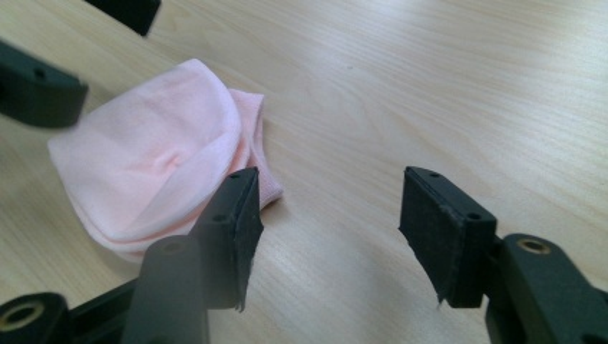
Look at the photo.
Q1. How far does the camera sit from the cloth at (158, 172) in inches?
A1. about 5.4 in

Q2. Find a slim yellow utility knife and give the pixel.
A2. I can't tell, because I don't see any slim yellow utility knife.

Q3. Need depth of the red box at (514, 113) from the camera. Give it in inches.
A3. I can't spot any red box.

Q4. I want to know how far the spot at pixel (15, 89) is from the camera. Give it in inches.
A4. about 3.4 in

